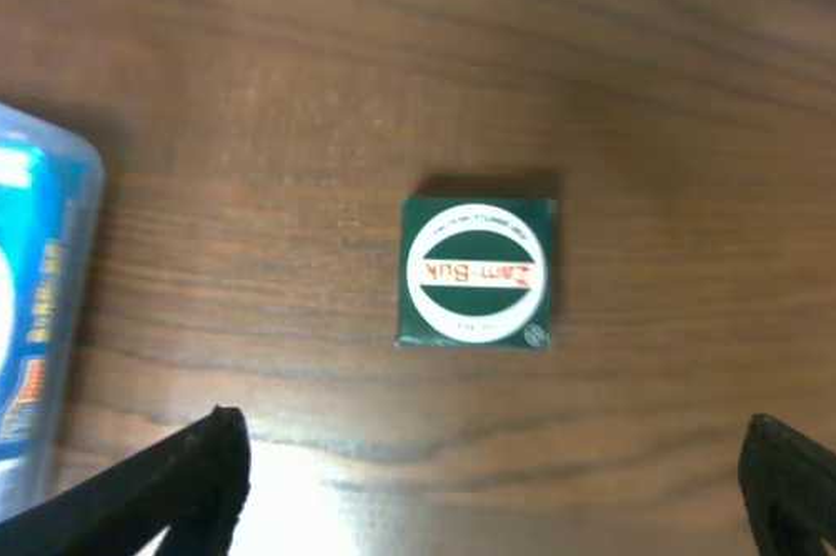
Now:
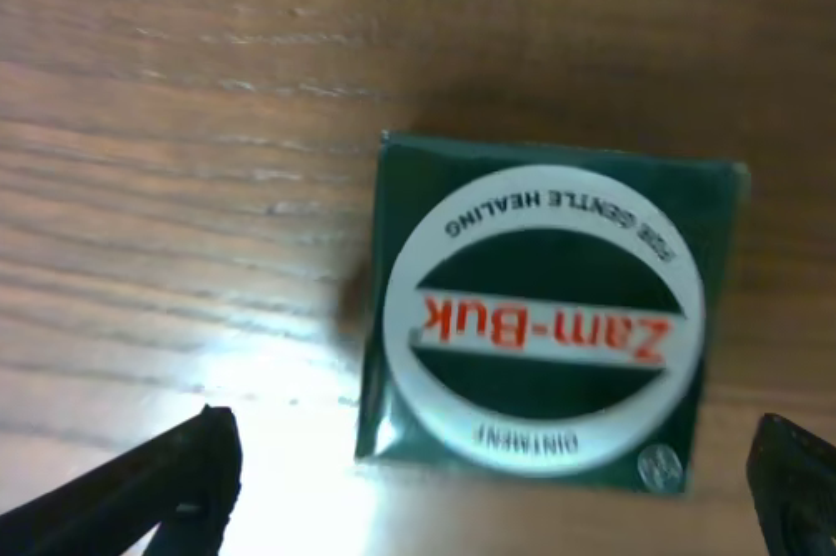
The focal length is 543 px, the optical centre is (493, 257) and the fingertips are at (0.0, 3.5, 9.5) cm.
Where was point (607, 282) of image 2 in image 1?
[501, 250]
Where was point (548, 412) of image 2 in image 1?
[481, 311]
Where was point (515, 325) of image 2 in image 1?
[464, 272]
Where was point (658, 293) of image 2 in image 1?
[523, 254]
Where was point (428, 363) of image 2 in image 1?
[427, 292]
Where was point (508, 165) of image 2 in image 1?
[456, 204]
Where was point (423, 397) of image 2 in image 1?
[426, 307]
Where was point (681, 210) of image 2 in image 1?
[528, 218]
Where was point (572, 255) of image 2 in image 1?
[485, 240]
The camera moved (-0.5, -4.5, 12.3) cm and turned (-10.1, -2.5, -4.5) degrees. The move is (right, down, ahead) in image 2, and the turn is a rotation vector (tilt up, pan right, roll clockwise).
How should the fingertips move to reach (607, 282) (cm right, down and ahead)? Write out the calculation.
In image 1: (501, 250)
Lens distortion: small
Without the rotation = (501, 250) rotated by (10.1, 2.5, 4.5) degrees = (529, 155)
Parallax in y = 155 - 282 = -127 px
Pixels from centre = 155 - 257 = -102 px
Depth = (focal length × move down - pixels from centre × move ahead) / parallax = (543 × (-4.5) - (-102) × 12.3) / (-127) = (-2443.5 - (-1254.6)) / (-127) = -1188.9 / (-127) = 9.4 cm
Right of the camera = (x - centre x) × depth / focal length = (607 - 493) × 9.4 / 543 = 2.0 cm
Down from the camera = (y - centre y) × depth / focal length = (282 - 257) × 9.4 / 543 = 0.4 cm
Offset = (right, down, depth) - fingertips = (2.0, 0.4, 9.4) - (0.0, 3.5, 9.5) = (2.0, -3.1, -0.1) cm
Would the fingertips close on that exact spot? no
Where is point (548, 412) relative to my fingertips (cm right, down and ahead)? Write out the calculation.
In image 1: (481, 311)
Lens distortion: small
Without the rotation = (481, 311) rotated by (10.1, 2.5, 4.5) degrees = (504, 215)
Parallax in y = 215 - 412 = -197 px
Pixels from centre = 215 - 257 = -42 px
Depth = (focal length × move down - pixels from centre × move ahead) / parallax = (543 × (-4.5) - (-42) × 12.3) / (-197) = (-2443.5 - (-516.6)) / (-197) = -1926.9 / (-197) = 9.8 cm
Right of the camera = (x - centre x) × depth / focal length = (548 - 493) × 9.8 / 543 = 1.0 cm
Down from the camera = (y - centre y) × depth / focal length = (412 - 257) × 9.8 / 543 = 2.8 cm
Offset = (right, down, depth) - fingertips = (1.0, 2.8, 9.8) - (0.0, 3.5, 9.5) = (1.0, -0.7, 0.3) cm
Would the fingertips close on that exact spot? maybe
